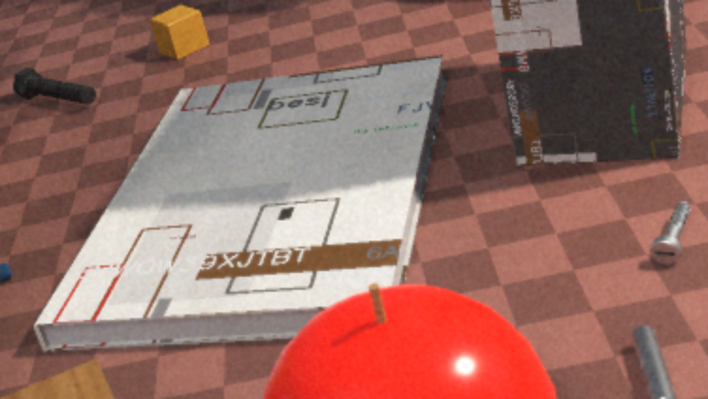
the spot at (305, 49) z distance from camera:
25 inches
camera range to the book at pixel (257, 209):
18 inches
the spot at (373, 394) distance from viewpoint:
11 inches
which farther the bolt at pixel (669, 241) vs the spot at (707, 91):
The spot at (707, 91)
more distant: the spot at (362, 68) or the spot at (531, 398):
The spot at (362, 68)
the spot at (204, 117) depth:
21 inches
